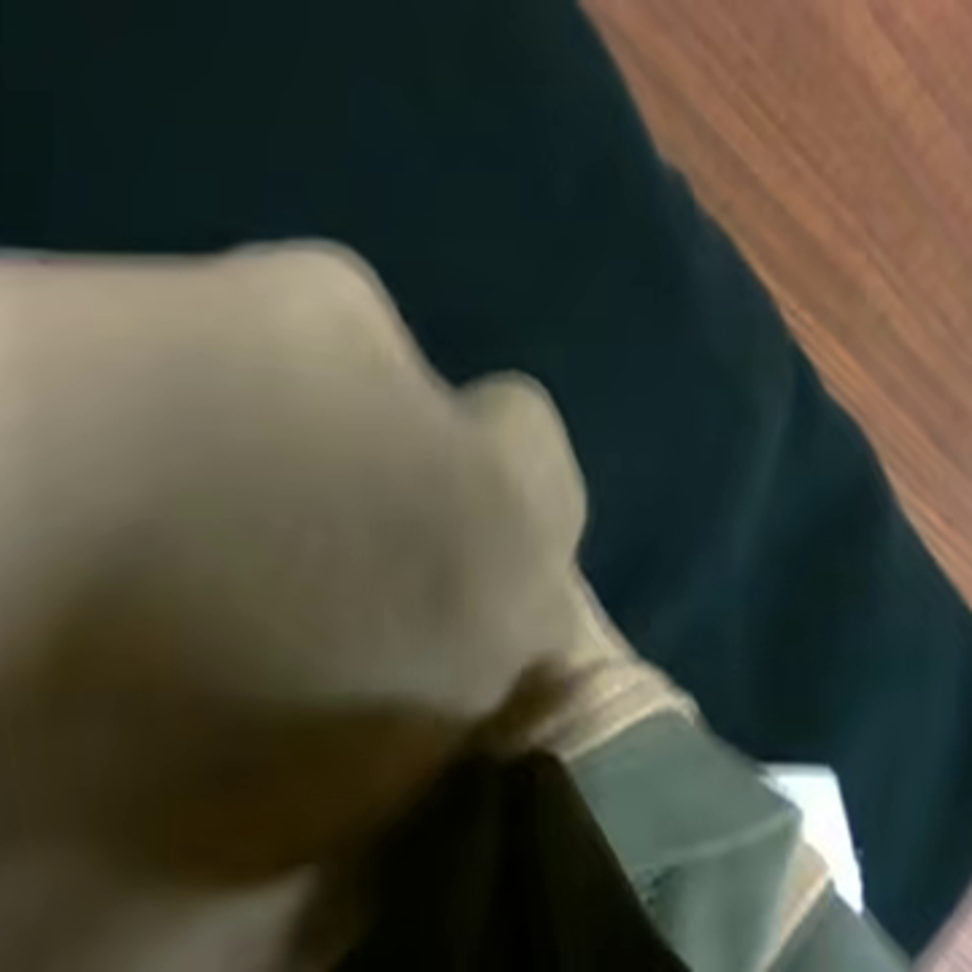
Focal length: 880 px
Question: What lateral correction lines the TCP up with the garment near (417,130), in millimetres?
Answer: left: 17

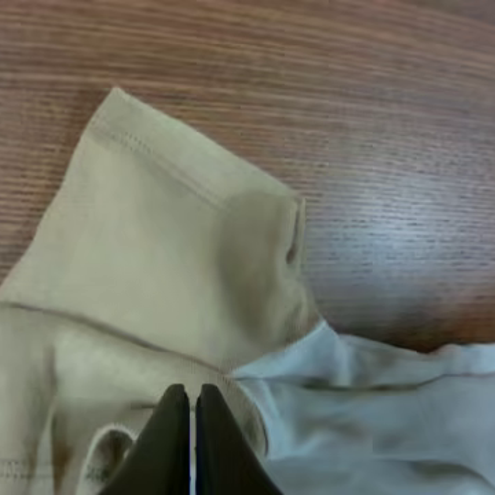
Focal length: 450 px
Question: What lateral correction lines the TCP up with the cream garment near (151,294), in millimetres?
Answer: left: 14

